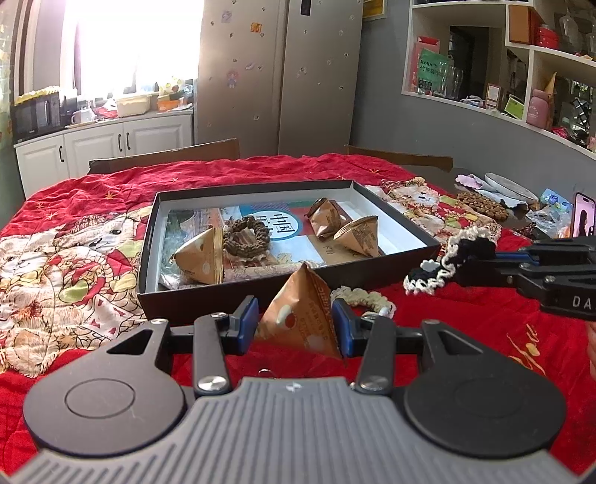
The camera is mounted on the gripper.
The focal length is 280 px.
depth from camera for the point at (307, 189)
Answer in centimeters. About 43.6 centimeters
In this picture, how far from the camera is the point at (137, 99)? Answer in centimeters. About 145.4 centimeters
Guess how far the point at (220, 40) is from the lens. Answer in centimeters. About 107.0 centimeters
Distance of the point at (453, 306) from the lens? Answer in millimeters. About 257 millimeters
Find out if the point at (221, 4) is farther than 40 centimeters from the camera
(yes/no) Yes
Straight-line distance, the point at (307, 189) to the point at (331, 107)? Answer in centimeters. About 123.6 centimeters
